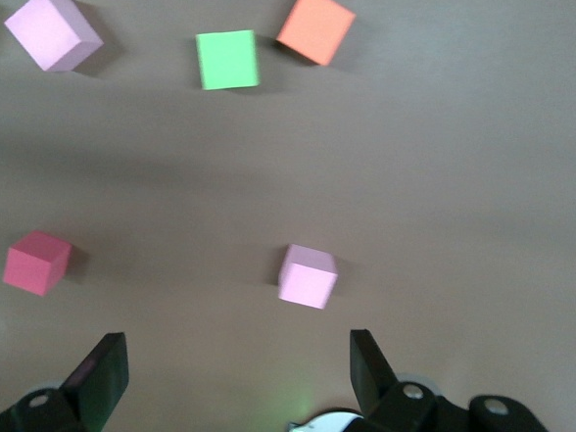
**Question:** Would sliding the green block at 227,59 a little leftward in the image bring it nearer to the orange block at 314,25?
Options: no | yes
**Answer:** no

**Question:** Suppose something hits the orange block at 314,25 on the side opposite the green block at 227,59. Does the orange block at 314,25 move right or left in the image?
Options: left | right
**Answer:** left

